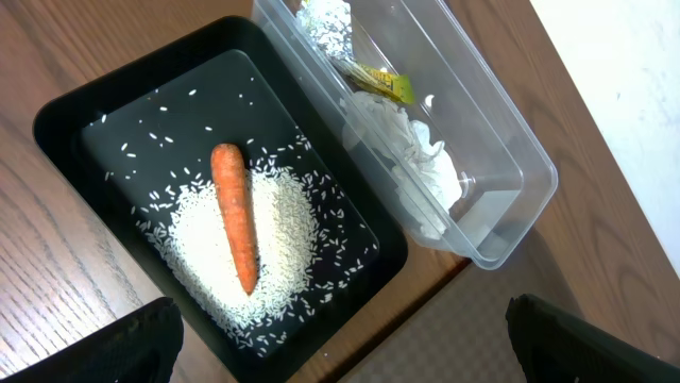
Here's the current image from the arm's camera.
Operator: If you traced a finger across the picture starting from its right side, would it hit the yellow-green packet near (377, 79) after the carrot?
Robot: no
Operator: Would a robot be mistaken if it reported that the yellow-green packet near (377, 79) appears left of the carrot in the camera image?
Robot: yes
